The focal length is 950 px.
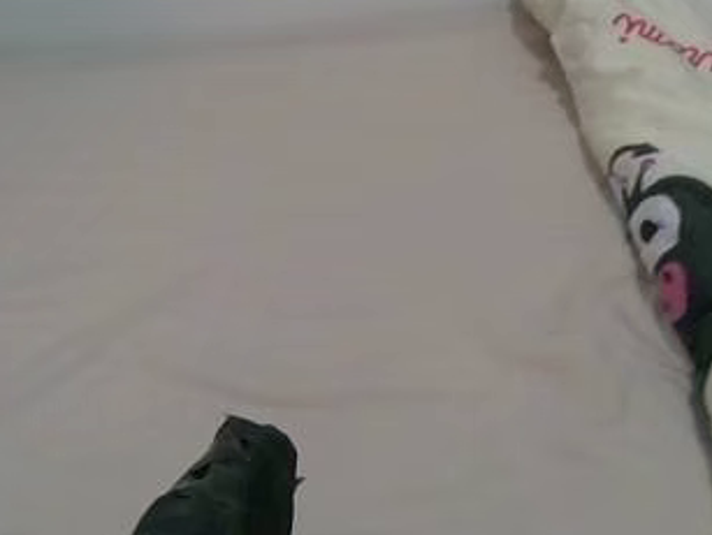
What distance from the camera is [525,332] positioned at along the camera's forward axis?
24.23 inches

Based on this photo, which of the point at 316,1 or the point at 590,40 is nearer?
the point at 590,40

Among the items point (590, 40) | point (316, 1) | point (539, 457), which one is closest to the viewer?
point (539, 457)

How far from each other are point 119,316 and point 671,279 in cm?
36.4

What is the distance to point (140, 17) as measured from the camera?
93.0 cm

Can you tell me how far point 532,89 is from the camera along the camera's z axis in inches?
33.48

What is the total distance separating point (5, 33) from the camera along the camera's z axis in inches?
36.57

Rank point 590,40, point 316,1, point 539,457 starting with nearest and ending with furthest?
point 539,457
point 590,40
point 316,1

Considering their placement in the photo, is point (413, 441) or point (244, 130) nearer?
point (413, 441)

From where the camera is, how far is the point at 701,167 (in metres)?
0.656

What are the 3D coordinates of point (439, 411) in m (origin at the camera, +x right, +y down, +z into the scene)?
(0.051, 0.087, 0.567)

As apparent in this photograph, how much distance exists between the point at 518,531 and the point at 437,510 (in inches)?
1.81

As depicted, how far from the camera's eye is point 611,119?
2.382 ft

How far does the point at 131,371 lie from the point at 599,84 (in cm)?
41.9

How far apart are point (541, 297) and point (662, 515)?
0.188 m

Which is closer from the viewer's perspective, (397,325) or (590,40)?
(397,325)

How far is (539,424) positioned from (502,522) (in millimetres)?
75

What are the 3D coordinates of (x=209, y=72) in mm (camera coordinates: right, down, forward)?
(-128, -172, 894)

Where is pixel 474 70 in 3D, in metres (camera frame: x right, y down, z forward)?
(0.109, -0.177, 0.881)

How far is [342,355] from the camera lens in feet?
2.004

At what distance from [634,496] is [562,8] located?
46.8cm

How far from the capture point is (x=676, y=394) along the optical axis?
22.14 inches

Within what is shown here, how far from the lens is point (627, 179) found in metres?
0.677
